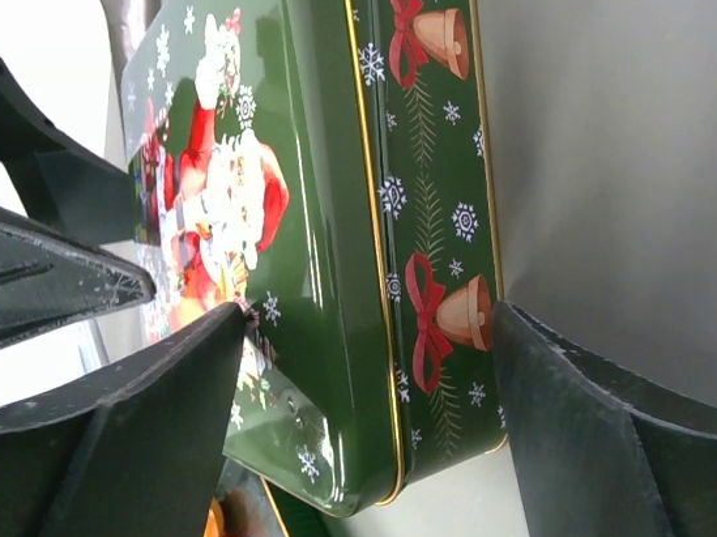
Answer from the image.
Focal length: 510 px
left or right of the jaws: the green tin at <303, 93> left
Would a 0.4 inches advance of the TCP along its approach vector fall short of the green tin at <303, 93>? yep
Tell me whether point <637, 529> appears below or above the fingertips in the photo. below
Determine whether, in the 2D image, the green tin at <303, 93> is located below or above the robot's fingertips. above
